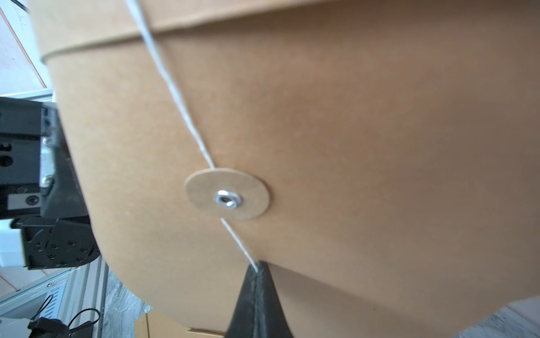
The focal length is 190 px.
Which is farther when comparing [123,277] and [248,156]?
[123,277]

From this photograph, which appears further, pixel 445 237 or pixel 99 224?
pixel 99 224

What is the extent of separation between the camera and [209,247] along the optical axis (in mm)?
90

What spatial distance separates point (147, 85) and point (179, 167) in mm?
26

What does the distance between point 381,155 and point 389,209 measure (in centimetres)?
2.2

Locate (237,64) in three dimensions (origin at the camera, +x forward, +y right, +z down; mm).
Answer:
(46, -5, -23)

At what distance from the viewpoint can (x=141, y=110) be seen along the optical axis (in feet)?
0.181

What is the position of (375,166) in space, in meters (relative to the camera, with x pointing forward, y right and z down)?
(0.055, 0.034, 0.000)

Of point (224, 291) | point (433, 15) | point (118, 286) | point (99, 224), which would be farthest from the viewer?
point (118, 286)

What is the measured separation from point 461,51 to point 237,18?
4.9 cm

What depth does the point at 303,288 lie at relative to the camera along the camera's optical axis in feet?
0.310

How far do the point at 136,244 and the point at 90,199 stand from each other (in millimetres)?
29

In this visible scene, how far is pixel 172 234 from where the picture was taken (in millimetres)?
89

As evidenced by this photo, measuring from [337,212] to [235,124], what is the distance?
0.046 metres

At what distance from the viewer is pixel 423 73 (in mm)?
43

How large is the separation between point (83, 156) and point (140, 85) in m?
0.040

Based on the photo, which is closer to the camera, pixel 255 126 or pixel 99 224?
pixel 255 126

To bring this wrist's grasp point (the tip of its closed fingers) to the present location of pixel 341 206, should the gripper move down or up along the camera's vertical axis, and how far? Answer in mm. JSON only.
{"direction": "up", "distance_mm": 37}

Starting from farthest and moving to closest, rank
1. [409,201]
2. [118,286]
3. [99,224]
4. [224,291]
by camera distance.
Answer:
[118,286]
[224,291]
[99,224]
[409,201]

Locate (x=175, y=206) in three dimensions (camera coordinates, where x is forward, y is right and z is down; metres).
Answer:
(0.079, -0.035, 0.016)

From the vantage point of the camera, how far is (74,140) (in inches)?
2.58

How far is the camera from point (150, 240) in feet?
0.305

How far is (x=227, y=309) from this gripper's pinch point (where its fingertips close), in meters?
0.047

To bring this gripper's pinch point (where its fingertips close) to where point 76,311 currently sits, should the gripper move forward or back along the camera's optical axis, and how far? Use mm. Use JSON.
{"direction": "forward", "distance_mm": 358}

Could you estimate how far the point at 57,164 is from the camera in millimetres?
113

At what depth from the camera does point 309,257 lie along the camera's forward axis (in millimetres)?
83

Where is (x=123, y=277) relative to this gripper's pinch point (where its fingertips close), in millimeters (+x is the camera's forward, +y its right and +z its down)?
(18, -82, 11)
